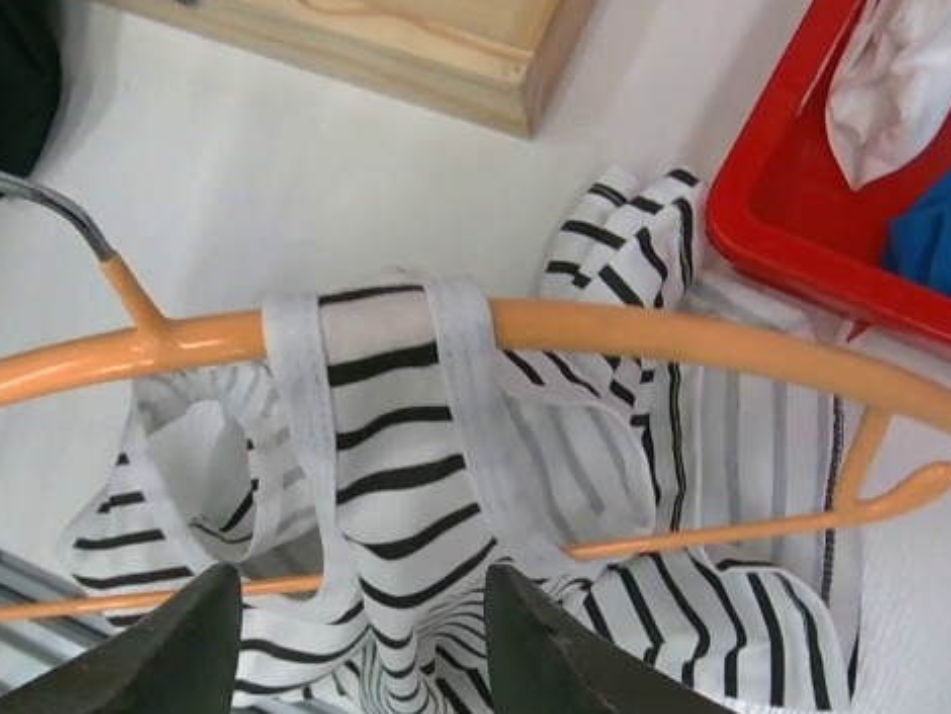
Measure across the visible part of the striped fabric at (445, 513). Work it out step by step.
Actual size ≈ 32.5 cm
Endpoints: (125, 439), (856, 608)
Size in the image = √((856 - 125)² + (608 - 439)²) = 750 px
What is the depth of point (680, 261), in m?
0.30
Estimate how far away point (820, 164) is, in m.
0.34
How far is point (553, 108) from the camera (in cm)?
38.3
